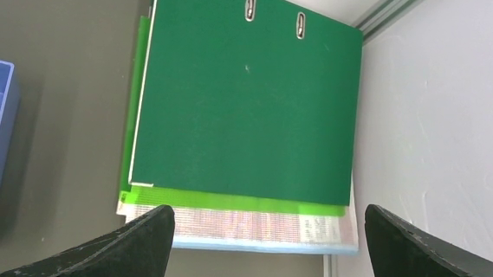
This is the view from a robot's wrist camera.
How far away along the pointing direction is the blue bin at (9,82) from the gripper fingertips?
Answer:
0.169 metres
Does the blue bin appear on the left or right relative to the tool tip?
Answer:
Left
